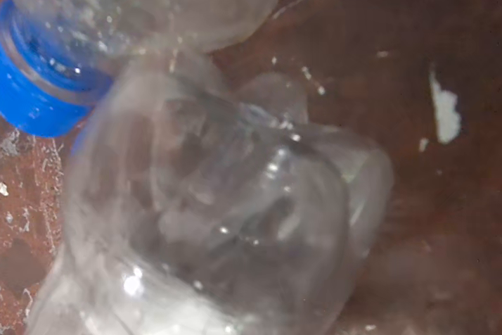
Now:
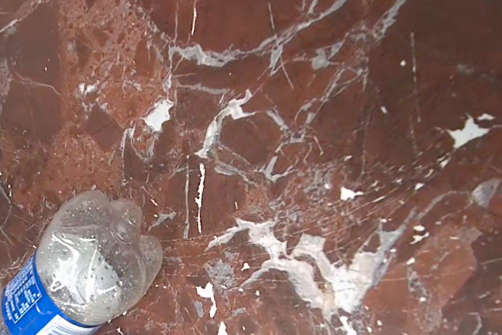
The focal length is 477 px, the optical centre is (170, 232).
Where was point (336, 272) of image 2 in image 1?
out of view
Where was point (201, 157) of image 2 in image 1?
out of view
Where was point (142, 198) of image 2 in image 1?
out of view
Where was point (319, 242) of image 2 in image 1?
out of view
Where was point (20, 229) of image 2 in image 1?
out of view
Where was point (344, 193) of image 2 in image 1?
out of view
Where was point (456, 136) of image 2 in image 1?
out of view
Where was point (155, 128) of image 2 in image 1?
out of view
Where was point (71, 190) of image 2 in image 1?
out of view
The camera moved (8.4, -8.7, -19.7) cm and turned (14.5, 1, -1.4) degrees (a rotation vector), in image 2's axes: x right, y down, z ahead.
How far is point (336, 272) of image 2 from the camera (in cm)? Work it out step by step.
Match in image 1: out of view, so can't triangulate
Depth by eye ≈ 21.6 cm
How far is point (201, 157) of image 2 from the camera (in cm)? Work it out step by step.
Match in image 1: out of view, so can't triangulate
Depth by eye ≈ 26.1 cm
